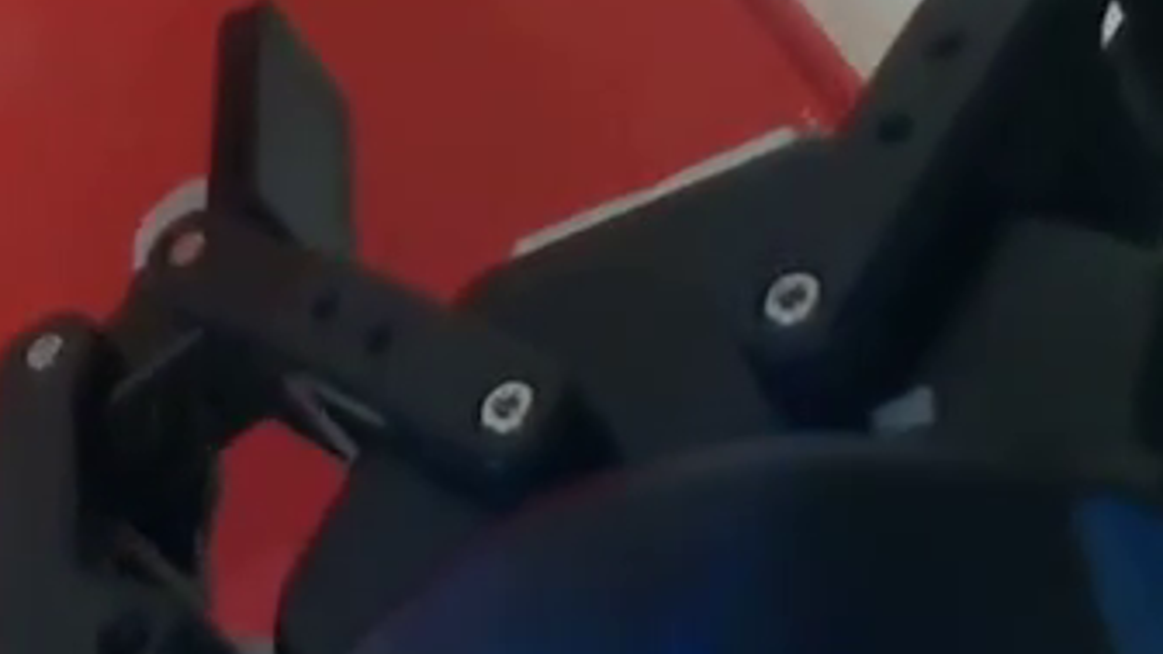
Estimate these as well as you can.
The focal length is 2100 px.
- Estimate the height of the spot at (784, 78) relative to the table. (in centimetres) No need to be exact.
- 0 centimeters
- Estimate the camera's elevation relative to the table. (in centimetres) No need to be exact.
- 36 centimeters
